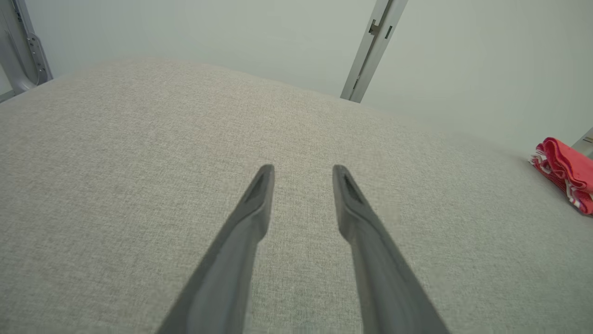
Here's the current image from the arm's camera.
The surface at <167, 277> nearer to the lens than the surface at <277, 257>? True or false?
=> True.
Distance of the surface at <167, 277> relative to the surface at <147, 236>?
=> ~3 centimeters.
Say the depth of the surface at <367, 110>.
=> ~43 centimeters.
